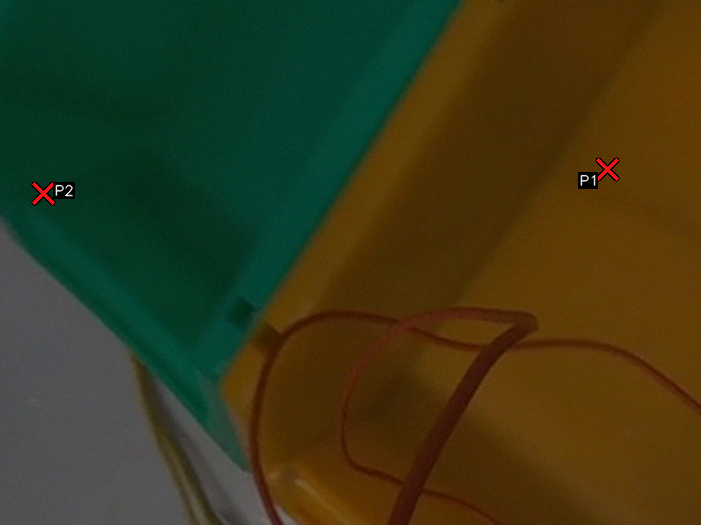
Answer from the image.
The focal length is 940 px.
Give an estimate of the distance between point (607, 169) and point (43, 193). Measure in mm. ~171 millimetres
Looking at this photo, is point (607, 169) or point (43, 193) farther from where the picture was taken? I think point (43, 193).
